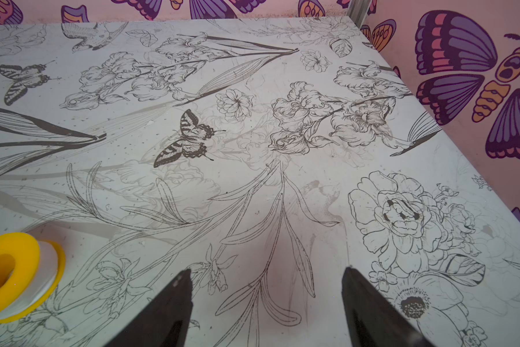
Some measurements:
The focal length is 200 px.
- In the approach direction, what's the distance between the fingertips and the spool at 44,265?
A. 2 centimeters
B. 7 centimeters
C. 4 centimeters
D. 3 centimeters
- C.
- do i go right to grab the spool at 44,265?
A. No
B. Yes
- A.
